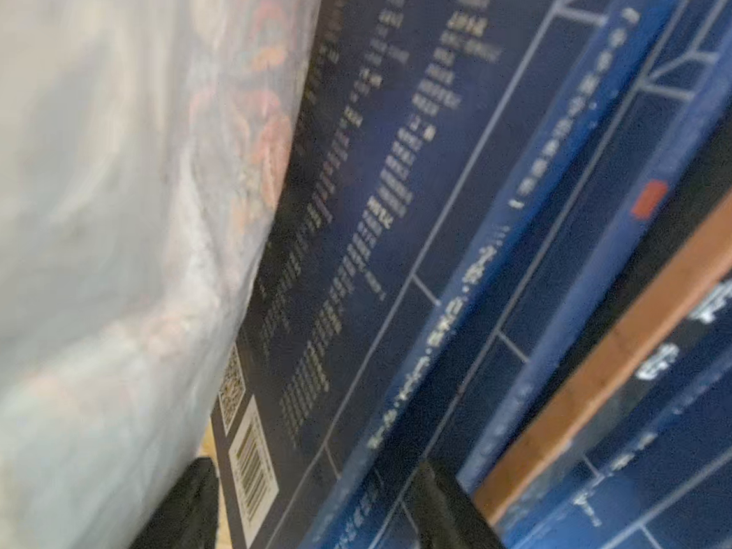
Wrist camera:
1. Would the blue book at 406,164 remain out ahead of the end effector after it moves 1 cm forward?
Yes
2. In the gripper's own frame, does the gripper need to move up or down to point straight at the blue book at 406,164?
Up
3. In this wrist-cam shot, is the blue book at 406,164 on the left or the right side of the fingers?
right
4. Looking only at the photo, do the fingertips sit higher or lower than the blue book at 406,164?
Lower
